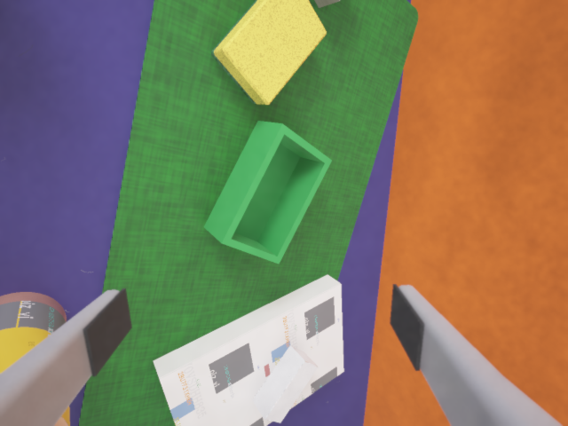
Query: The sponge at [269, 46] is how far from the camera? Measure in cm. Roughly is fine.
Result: 29
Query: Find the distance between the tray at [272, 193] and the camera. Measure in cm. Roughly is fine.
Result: 37
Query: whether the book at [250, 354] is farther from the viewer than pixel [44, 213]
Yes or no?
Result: Yes.
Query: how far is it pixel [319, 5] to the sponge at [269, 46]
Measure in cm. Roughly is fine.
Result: 9
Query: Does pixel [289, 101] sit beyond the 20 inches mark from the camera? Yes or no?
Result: No.
